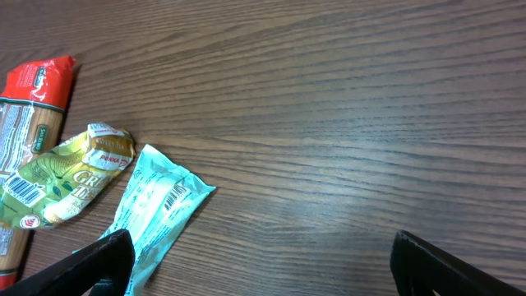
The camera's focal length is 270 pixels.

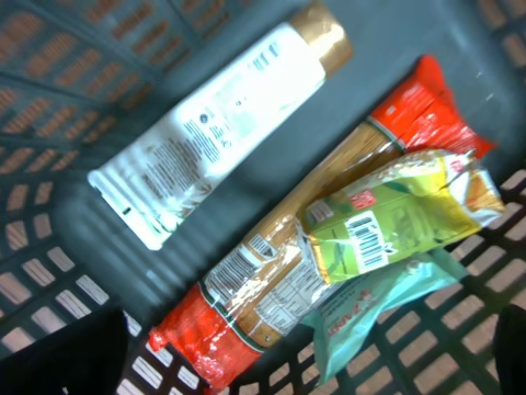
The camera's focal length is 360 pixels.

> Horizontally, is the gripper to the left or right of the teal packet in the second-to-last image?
right
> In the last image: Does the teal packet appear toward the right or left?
right
